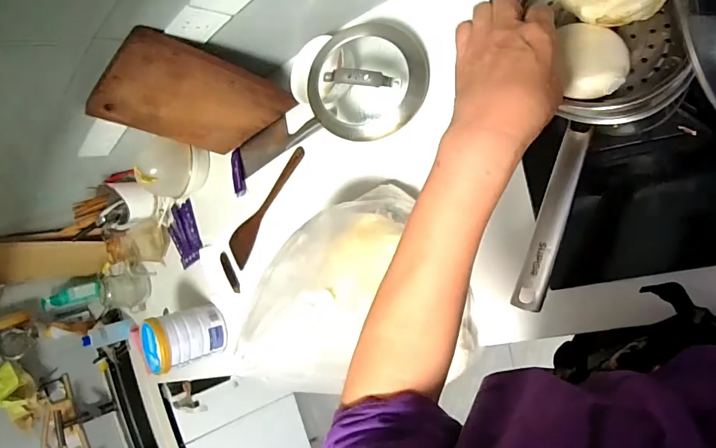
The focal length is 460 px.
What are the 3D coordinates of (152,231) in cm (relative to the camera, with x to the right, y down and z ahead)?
(-61.1, -0.9, 127.4)

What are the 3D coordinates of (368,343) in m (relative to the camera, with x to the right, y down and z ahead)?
(0.006, 0.083, 0.317)

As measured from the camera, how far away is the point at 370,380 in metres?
0.306

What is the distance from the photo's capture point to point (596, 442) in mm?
205

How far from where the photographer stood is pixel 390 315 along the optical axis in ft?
1.001

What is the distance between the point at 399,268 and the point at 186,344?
2.686ft

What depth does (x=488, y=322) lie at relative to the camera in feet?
2.064

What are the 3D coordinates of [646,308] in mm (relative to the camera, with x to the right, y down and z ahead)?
(461, 124, 632)

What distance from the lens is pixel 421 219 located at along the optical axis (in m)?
0.301

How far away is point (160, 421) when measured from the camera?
56.58 inches

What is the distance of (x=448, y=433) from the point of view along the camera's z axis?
11.06 inches

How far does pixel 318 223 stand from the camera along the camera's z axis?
0.654 meters

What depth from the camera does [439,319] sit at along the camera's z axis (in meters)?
0.301

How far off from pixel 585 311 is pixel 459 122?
47.8 cm
